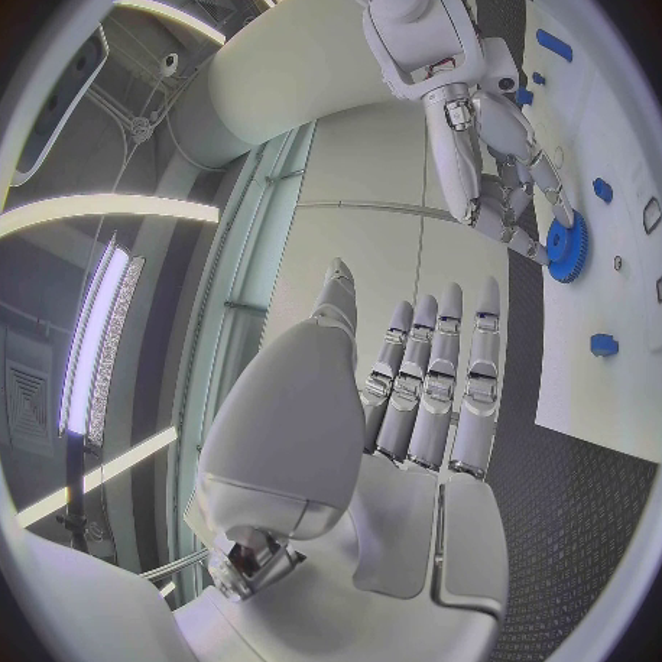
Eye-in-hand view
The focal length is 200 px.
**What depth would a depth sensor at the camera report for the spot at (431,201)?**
Approx. 92.4 cm

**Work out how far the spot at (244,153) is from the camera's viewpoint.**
Approx. 165.0 cm

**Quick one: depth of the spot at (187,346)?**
Approx. 151.1 cm

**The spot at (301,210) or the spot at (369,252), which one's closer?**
The spot at (369,252)

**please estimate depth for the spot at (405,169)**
Approx. 99.8 cm

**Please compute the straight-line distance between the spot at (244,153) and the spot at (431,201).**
Approx. 187.9 cm

